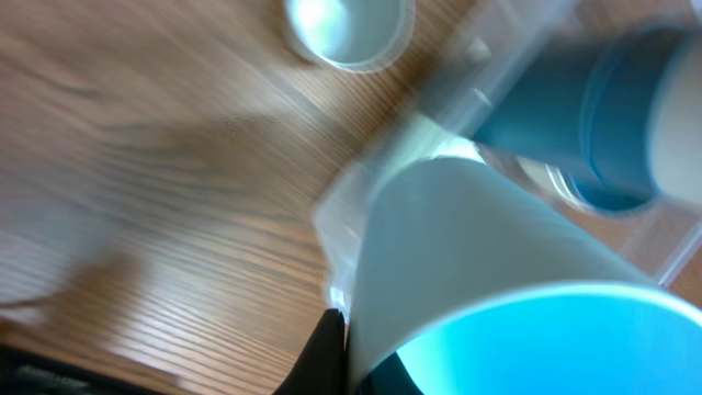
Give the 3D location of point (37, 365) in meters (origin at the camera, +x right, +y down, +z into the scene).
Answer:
(-0.240, 0.127, 0.269)

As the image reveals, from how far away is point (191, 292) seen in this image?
0.312m

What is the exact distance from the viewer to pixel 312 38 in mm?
289

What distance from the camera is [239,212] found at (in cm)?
30.8

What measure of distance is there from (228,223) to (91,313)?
130 millimetres

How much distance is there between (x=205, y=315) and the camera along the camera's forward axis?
322 millimetres

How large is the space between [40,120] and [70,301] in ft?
0.463

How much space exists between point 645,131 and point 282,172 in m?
0.246

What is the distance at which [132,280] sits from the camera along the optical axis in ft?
0.959

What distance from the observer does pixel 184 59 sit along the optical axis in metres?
0.264

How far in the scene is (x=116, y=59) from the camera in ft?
0.822

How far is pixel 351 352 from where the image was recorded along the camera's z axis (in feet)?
0.239

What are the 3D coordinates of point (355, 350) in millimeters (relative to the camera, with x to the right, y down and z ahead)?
(1, 30, 71)

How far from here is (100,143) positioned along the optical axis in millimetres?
260

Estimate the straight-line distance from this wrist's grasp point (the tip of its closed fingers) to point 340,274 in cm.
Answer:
26.6

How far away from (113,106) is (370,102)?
0.201 meters

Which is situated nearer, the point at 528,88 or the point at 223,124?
the point at 528,88

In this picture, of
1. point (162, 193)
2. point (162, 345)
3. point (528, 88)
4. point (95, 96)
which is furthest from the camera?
point (162, 345)

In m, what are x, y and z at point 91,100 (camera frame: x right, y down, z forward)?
(-0.187, -0.070, 0.252)

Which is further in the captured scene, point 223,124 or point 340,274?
point 340,274

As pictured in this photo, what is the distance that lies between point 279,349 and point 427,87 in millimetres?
296

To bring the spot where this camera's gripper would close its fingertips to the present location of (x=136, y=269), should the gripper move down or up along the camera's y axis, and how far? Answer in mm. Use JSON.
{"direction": "down", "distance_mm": 24}

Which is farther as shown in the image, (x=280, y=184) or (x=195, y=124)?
(x=280, y=184)

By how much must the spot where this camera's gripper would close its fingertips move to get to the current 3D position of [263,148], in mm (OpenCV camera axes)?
(-74, -76, 205)

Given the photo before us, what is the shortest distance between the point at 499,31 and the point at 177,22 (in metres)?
0.286

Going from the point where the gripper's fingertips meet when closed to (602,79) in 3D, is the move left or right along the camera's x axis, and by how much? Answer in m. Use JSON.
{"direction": "right", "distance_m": 0.126}

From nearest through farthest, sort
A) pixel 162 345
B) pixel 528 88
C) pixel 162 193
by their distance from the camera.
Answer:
pixel 528 88 < pixel 162 193 < pixel 162 345
